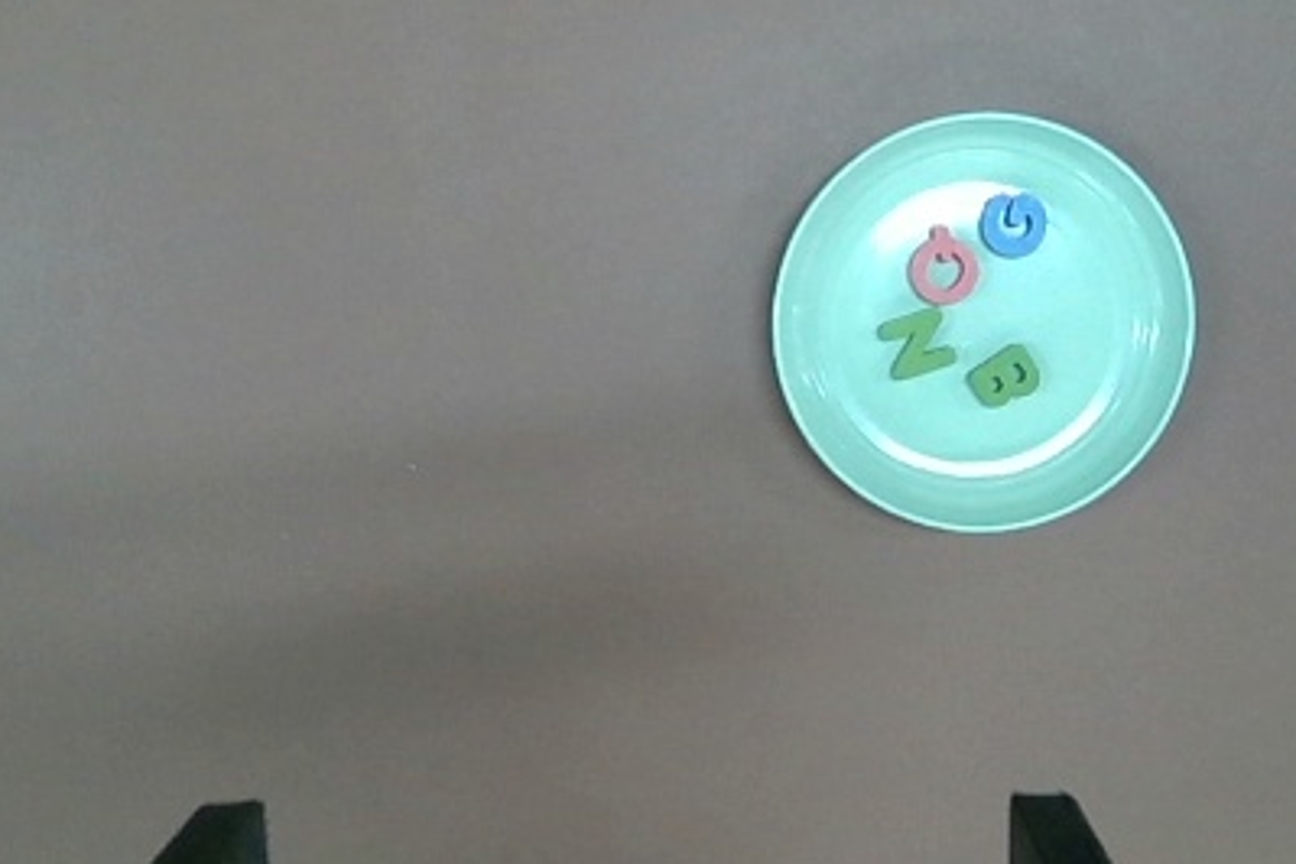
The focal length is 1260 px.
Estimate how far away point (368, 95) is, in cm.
60.9
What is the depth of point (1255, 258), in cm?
60.4
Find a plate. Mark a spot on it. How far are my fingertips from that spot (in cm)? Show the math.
Where the fingertips would meet: pixel (639, 820), depth ≈ 16.4 cm
Plate: pixel (985, 310), depth ≈ 60.8 cm
Ahead = object depth - fingertip depth = 60.8 - 16.4 = 44.4 cm
Right of the fingertips ≈ 13.8 cm
Down from the fingertips ≈ -8.5 cm
Total distance = √(ahead² + right² + down²) = √(44.4² + 13.8² + (-8.5)²) = 47.3 cm
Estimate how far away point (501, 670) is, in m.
0.635
